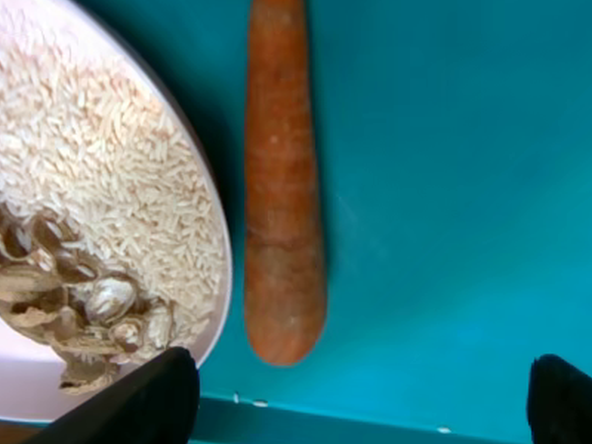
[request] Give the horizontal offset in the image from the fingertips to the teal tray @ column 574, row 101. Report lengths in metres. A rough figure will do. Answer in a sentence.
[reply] The lateral offset of the teal tray from the gripper fingertips is 0.06m to the right.
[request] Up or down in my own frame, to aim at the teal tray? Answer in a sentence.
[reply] From the wrist cam's viewpoint, getting the tool on the teal tray means going up.
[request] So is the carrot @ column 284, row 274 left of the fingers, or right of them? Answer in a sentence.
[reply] The lateral correction needed for the carrot @ column 284, row 274 is to the left.
